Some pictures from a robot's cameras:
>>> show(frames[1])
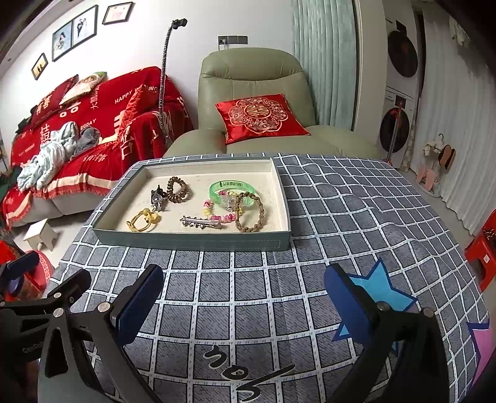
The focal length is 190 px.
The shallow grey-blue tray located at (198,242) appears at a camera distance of 228 millimetres.
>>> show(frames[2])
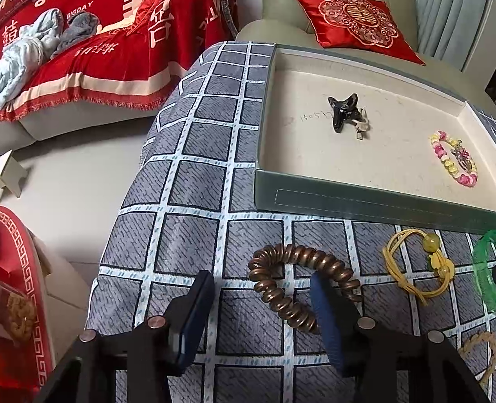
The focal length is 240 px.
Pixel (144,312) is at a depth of 110 millimetres.
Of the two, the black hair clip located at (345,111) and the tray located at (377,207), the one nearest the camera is the tray.
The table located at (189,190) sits 155 millimetres from the camera.
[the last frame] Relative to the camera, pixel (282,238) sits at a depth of 139 millimetres.
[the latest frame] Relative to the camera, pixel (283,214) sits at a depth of 149 millimetres.
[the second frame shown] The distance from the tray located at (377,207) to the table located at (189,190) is 118 millimetres.
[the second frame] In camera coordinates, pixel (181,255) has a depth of 130 millimetres.
